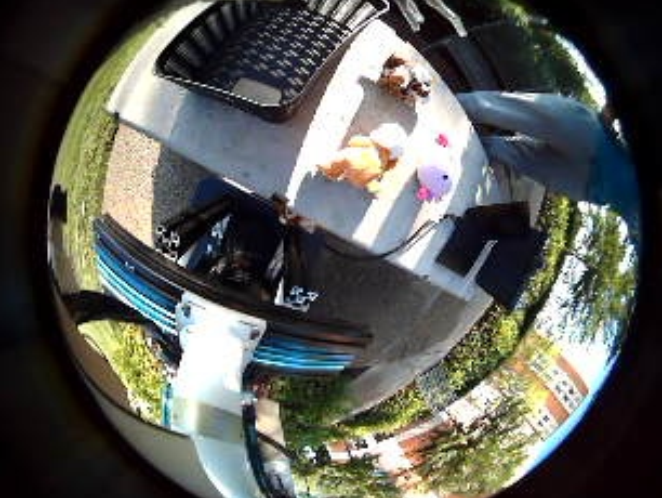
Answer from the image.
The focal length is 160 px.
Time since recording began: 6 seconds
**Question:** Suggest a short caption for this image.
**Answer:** Plush toys and a basket on a sunny outdoor table

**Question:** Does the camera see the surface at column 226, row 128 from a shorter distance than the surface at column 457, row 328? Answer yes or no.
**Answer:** Yes

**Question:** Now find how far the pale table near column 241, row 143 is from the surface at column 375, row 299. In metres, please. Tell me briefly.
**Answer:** Roughly 1.334 metres in a straight line.

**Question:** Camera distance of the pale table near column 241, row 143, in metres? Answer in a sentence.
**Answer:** It's 0.264 metres away.

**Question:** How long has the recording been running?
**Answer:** 6 seconds

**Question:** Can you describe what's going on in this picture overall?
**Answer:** A fisheye view shows a pale table outdoors in bright sun, with a dark woven-style basket and a few plush toys on it. Part of the gripper is in the foreground, and someone in light trousers is near the table. Grass, greenery and a building can be seen around the edges.

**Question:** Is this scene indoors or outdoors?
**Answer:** Outdoors, in sunlight

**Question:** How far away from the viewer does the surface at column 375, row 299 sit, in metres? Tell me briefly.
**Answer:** 1.303 metres from the camera.

